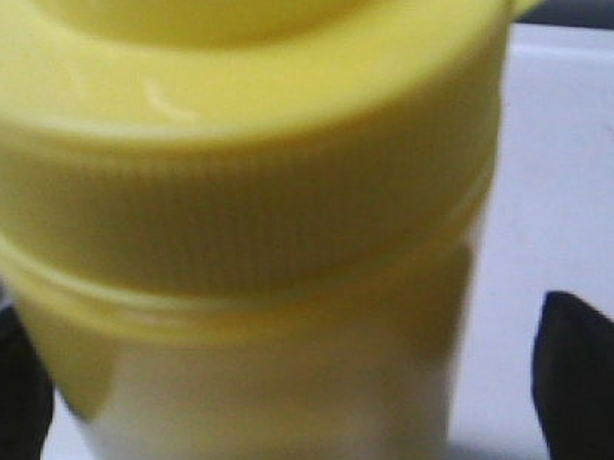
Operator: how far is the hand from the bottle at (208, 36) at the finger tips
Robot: 71 mm.
